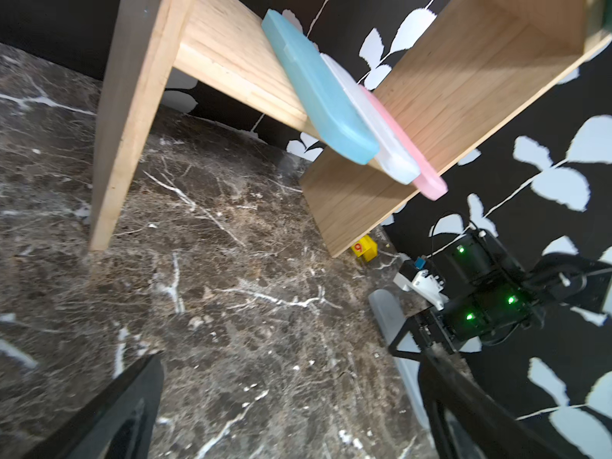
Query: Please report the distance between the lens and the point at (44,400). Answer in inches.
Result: It's 7 in away.
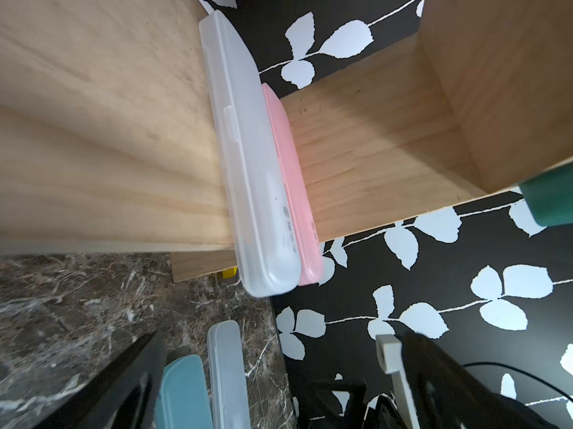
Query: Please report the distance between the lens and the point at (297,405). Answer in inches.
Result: It's 28 in away.
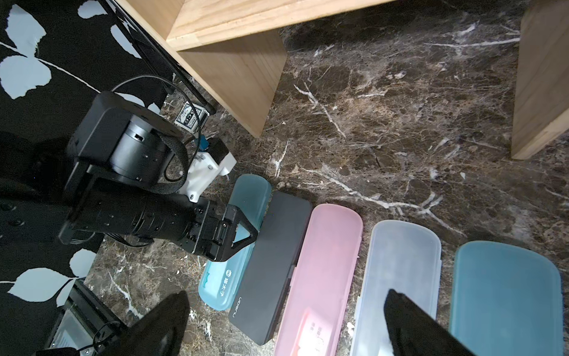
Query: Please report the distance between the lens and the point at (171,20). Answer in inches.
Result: It's 10 in away.
